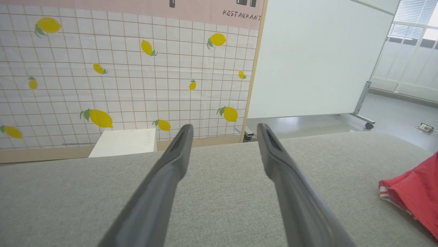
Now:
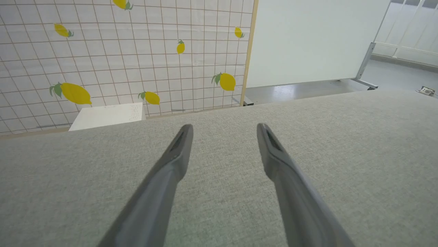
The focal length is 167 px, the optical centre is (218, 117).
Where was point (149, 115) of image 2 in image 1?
[159, 140]
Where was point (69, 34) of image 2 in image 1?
[104, 72]
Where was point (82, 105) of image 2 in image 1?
[105, 128]
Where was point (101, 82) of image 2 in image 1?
[123, 110]
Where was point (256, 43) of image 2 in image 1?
[258, 80]
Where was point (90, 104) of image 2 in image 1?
[111, 128]
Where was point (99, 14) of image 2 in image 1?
[130, 58]
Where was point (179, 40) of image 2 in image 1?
[191, 79]
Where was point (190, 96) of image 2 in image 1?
[196, 125]
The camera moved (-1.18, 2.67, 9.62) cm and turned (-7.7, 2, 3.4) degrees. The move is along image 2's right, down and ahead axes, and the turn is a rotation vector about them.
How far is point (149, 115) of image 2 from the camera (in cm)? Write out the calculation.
Same point in image 1: (159, 140)
Lens distortion: small
Without the rotation = (159, 140) rotated by (7.7, -2, -3.4) degrees = (154, 121)
Disparity in y = 121 − 115 = 6 px, too small to triangulate
Depth ≈ 73.1 cm
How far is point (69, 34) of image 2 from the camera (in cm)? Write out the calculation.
Same point in image 1: (104, 72)
Lens distortion: too large to triangulate
Depth ≈ 50.2 cm
